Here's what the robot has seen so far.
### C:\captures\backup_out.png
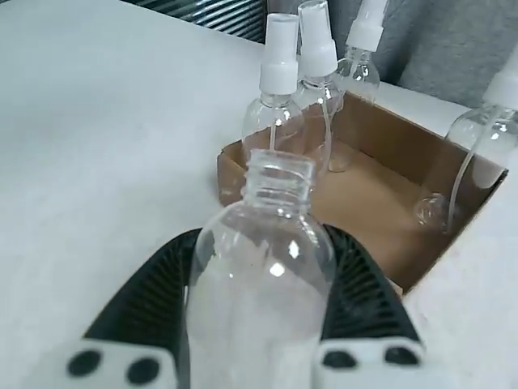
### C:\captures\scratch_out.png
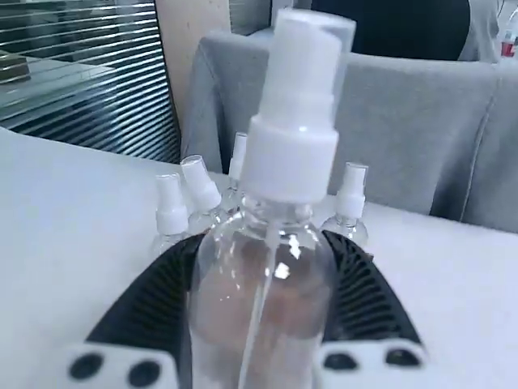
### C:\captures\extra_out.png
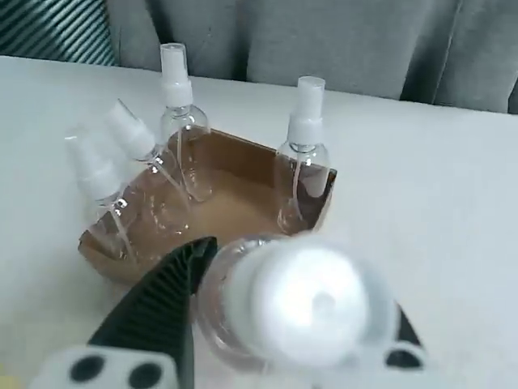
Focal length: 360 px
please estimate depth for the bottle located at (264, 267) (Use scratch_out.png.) Around 10.0 centimetres
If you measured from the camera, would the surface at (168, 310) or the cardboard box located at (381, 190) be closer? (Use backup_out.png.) The surface at (168, 310)
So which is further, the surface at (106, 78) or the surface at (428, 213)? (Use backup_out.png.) The surface at (106, 78)
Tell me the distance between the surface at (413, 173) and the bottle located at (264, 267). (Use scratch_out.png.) Around 44.0 centimetres
